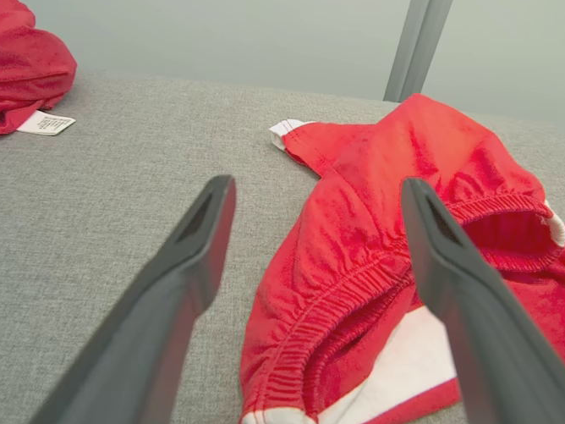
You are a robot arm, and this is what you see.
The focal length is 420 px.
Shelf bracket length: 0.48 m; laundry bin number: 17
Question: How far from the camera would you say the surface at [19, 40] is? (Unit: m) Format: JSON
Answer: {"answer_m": 0.293}

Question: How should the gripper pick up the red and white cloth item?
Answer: Pinch a raised fold and lift gently.

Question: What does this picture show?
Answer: A gripper's two dark fingers reach over a grey surface where a crumpled red and white garment lies, with more red fabric off to the side.

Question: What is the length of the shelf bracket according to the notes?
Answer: 0.48 m

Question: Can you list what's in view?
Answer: Two gripper fingers, a red and white piece of fabric, another bunched red fabric with a white tag, and a grey textured surface.

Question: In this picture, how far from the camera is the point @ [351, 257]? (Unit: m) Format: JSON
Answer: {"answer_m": 0.207}

